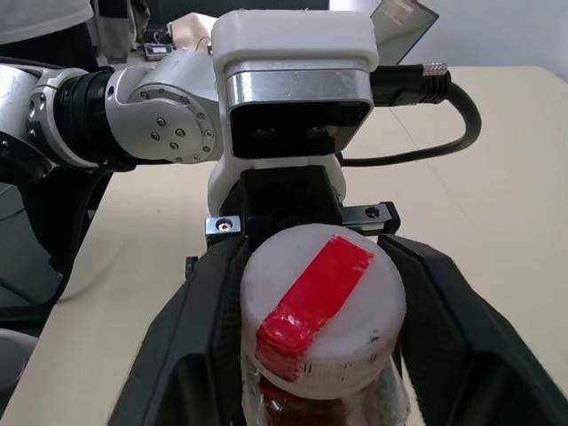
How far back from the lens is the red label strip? approximately 7.6 cm
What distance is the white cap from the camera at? approximately 6.9 cm
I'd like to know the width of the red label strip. approximately 1.1 cm
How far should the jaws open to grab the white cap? approximately 3.5 cm
